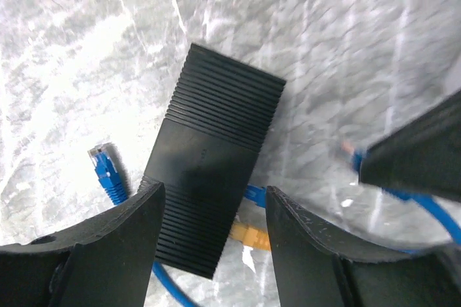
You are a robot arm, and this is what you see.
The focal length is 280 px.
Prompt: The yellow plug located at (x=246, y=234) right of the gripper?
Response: yep

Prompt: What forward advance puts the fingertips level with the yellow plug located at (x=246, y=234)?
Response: Estimated 0.7 cm.

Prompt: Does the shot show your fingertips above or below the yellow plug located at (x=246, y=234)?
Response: In the shot, the fingertips are above the yellow plug located at (x=246, y=234).

